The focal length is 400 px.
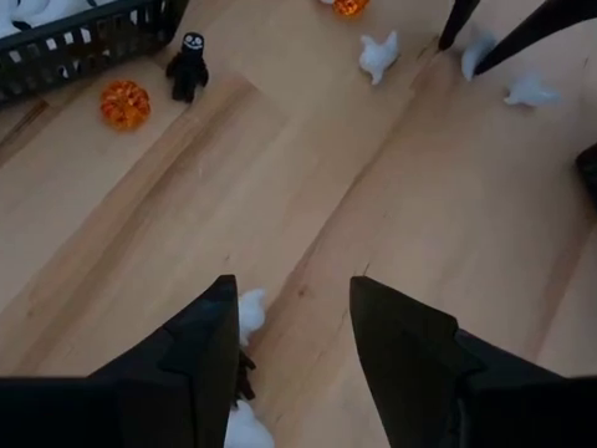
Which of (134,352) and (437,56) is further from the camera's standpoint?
(437,56)

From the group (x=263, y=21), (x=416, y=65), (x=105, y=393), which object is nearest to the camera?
(x=105, y=393)

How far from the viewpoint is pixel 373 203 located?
222 millimetres

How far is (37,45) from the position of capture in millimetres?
147

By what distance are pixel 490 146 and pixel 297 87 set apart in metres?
0.124

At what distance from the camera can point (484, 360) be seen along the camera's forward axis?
0.066 meters

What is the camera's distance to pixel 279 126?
21.6 cm

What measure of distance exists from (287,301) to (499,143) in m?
0.167

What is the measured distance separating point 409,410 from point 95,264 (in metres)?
0.149

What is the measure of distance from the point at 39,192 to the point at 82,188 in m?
0.019

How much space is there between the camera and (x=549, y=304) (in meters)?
0.240

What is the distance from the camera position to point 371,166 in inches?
8.94

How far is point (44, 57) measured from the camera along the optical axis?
15.6cm

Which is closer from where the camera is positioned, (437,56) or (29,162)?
(29,162)

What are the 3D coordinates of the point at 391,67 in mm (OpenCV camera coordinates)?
(55, -94, 247)

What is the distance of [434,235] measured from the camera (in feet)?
0.750

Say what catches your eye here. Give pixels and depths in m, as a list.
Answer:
- white ghost (253, 315): 0.178 m
- orange pumpkin (124, 105): 0.186 m

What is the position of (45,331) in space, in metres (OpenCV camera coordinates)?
(-0.107, 0.046, 0.161)
